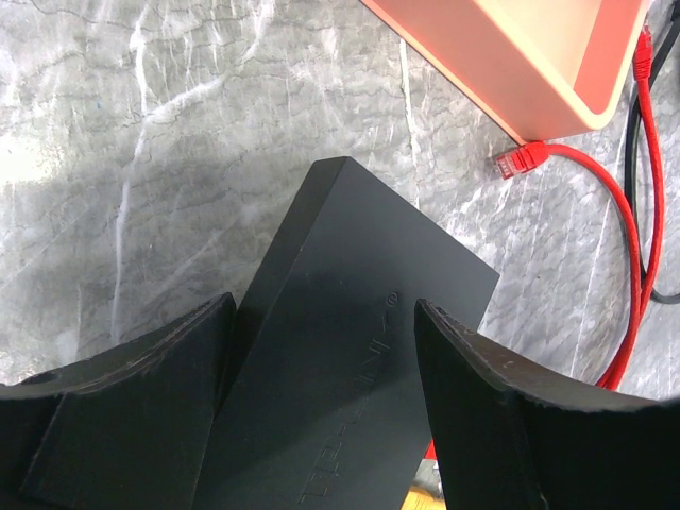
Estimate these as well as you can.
The surface at (458, 106) — depth?
A. 36.5 centimeters
B. 20.2 centimeters

B

Tell me the distance between the surface at (191, 154) and the loose red plug at (521, 159).
A. 5.6 centimeters
B. 9.4 centimeters
C. 15.7 centimeters

C

How far do you reckon the surface at (458, 232) is from the surface at (458, 106)?
A. 4.0 centimeters
B. 6.2 centimeters
C. 2.6 centimeters

B

How far from the camera would you say the loose red plug at (521, 159) is?
A. 58.7 centimeters
B. 98.6 centimeters
C. 35.0 centimeters
D. 20.8 centimeters

D

